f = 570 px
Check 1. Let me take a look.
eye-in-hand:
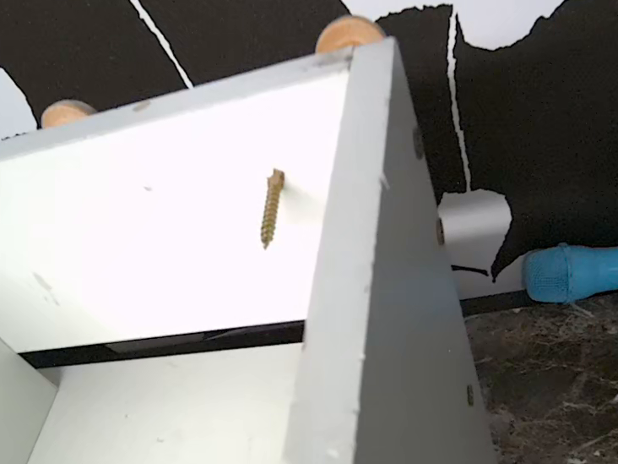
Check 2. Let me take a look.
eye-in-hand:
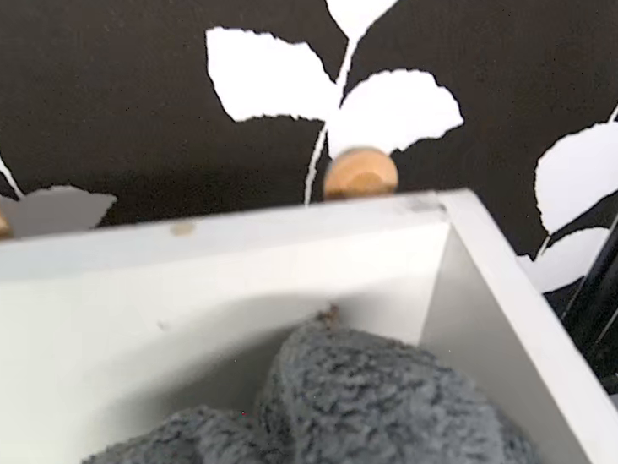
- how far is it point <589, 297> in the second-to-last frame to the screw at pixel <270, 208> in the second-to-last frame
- 41.5 centimetres.
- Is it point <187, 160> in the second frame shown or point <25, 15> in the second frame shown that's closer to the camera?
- Point <25, 15> in the second frame shown.
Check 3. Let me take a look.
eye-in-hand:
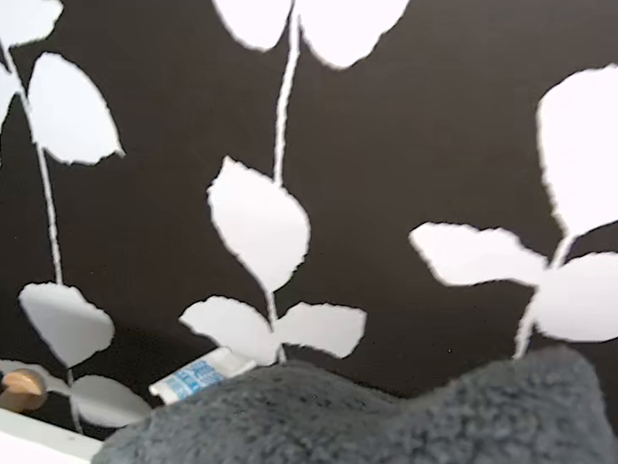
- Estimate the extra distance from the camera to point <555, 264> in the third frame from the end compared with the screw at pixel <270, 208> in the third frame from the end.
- 31.1 centimetres.
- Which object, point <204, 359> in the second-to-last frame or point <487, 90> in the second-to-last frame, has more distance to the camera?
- Point <487, 90> in the second-to-last frame.
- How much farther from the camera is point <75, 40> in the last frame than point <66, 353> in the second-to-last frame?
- 29.2 centimetres.
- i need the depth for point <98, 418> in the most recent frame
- 62.1 centimetres.
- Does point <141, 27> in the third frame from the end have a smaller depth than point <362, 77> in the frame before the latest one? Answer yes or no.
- No.
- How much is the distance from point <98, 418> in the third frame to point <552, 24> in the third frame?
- 55.9 centimetres.
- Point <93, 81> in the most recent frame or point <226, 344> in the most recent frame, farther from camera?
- Point <226, 344> in the most recent frame.
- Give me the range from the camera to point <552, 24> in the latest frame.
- 32.0 centimetres.
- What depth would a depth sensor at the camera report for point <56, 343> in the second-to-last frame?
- 12.9 centimetres.
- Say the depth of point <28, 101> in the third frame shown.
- 45.9 centimetres.
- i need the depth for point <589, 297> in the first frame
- 48.1 centimetres.
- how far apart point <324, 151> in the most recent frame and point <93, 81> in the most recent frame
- 17.4 centimetres.
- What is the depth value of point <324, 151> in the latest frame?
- 39.7 centimetres.
